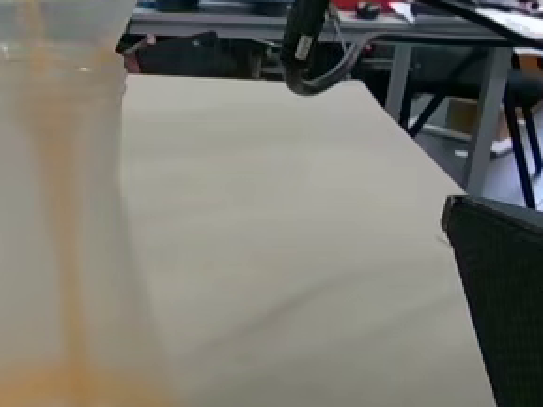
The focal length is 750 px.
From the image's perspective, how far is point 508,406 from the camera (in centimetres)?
9.1

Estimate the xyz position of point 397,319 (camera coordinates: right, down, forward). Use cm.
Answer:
(5.2, 5.0, 33.5)

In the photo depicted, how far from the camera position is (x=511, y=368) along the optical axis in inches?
3.49

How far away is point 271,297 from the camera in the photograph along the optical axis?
34.1cm

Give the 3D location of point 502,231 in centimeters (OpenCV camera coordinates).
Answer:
(2.7, 0.3, 9.3)

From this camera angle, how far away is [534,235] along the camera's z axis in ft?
0.282

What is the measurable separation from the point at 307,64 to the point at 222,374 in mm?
123

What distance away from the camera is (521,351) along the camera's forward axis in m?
0.087

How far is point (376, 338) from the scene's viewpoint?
31.9 cm

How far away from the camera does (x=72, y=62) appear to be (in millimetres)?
166

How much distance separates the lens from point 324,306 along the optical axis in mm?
338

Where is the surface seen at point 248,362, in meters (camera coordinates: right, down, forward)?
(-0.010, 0.061, 0.291)

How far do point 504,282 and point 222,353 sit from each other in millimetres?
215

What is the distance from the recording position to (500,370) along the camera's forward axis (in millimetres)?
92
